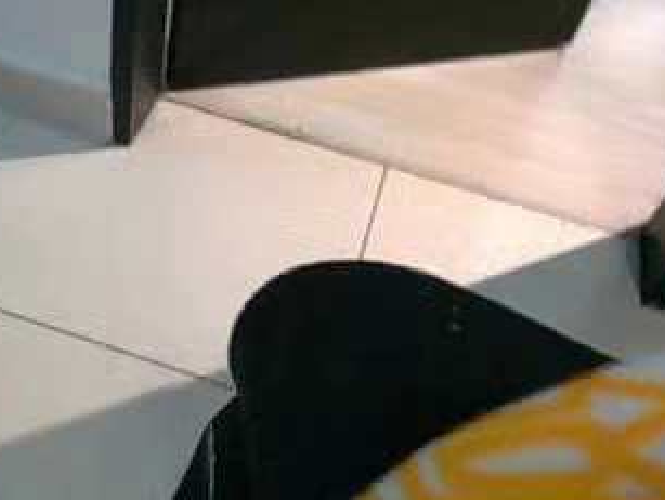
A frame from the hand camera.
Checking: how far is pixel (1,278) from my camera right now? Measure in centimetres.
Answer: Around 104.4 cm.
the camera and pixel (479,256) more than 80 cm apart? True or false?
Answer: True.
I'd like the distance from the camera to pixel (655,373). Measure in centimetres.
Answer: Around 7.4 cm.
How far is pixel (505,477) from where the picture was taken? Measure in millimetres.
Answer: Around 67 mm.
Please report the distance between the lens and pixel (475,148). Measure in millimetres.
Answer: Around 1360 mm.
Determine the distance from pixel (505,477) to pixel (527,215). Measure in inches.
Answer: Around 48.8 in.
